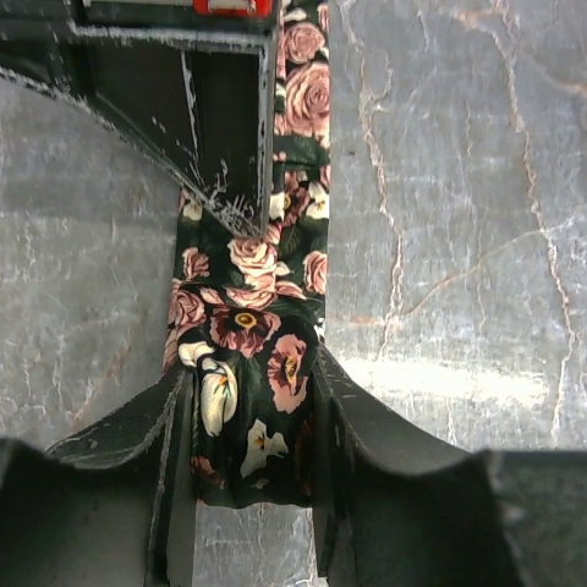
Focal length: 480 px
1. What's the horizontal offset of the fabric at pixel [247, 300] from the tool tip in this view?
0.3cm to the left
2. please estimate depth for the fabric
14.5cm
